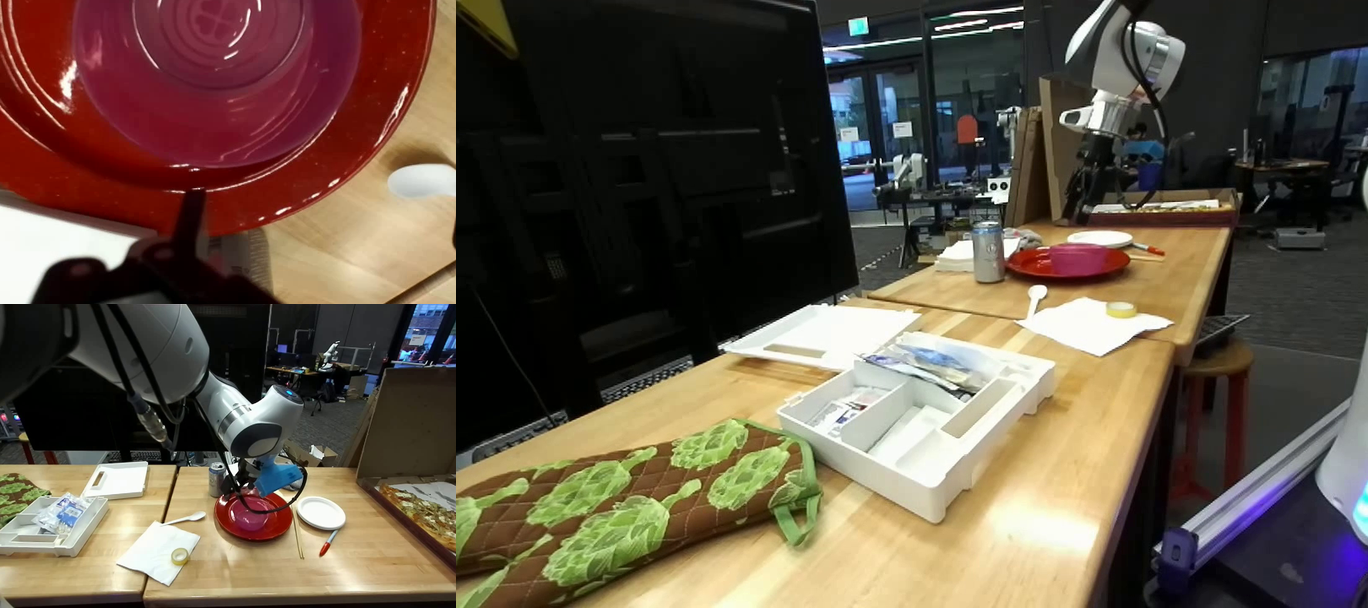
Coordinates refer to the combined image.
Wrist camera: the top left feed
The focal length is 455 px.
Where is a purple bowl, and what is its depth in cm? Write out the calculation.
Location: (217, 51)
Edge pixels: (73, 52), (359, 52)
Apparent size = 359 − 73 = 286 px
True size ≈ 14.4 cm
Distance from the camera = focal length × true size ÷ apparent size = 455 × 14.4 ÷ 286 = 22.9 cm
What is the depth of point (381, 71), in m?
0.226
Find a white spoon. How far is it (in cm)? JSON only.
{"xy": [428, 181], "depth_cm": 30.0}
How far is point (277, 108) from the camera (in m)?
0.254
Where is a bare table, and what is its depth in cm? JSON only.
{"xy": [365, 244], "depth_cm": 35.5}
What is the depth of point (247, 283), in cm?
9.6
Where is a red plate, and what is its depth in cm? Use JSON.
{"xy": [397, 26], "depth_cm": 21.0}
